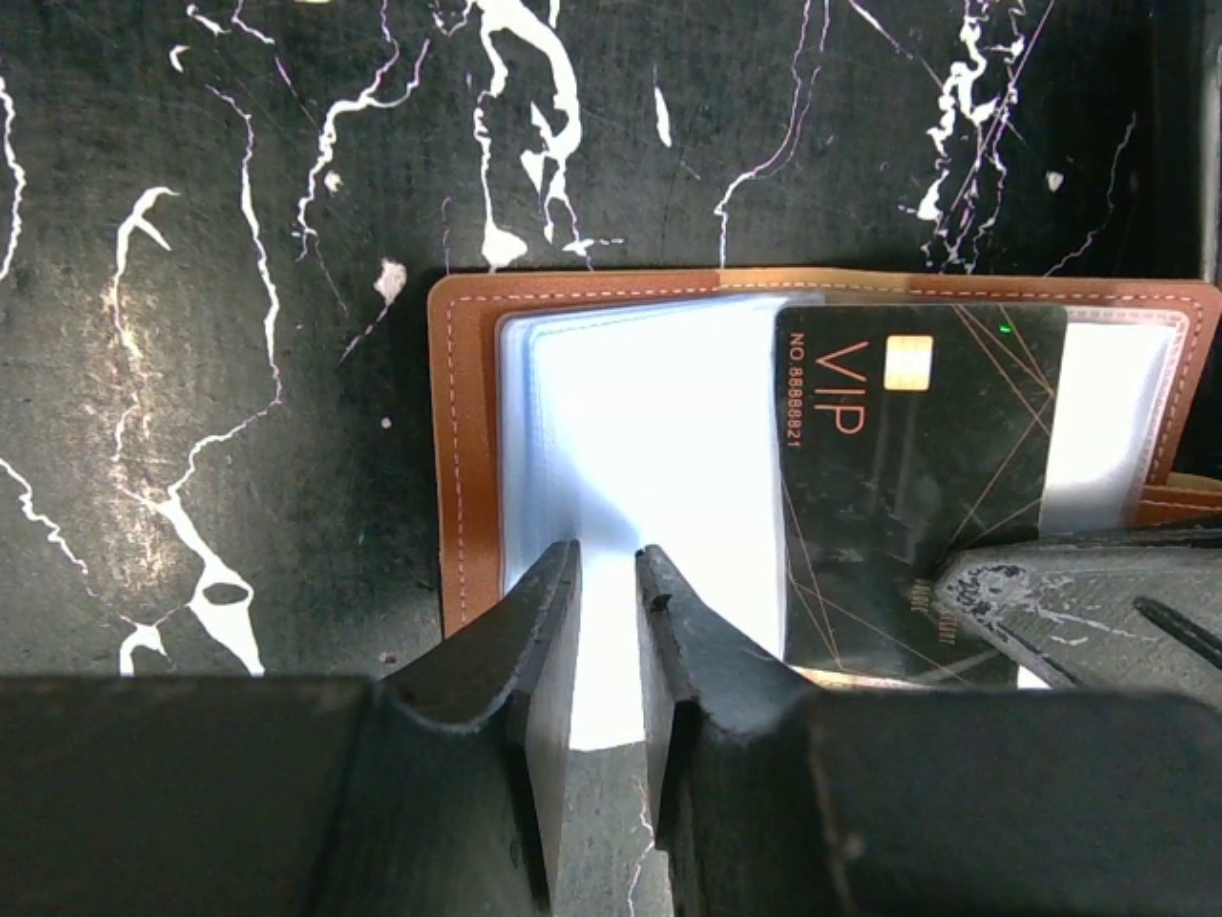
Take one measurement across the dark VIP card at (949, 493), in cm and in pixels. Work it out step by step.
Real size ≈ 5.1 cm
Edges: (783, 493), (1041, 493)
Size in the image = 1041 - 783 = 258 px
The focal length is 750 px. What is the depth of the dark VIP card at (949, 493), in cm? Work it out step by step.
Depth = focal length · real size / size in the image = 750 · 5.1 / 258 = 14.8 cm
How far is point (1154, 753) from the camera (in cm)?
3.2
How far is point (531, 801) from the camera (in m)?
0.066
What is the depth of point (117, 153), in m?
0.114
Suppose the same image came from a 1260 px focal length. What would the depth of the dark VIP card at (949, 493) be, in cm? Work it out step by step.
Depth = focal length · real size / size in the image = 1260 · 5.1 / 258 = 24.9 cm
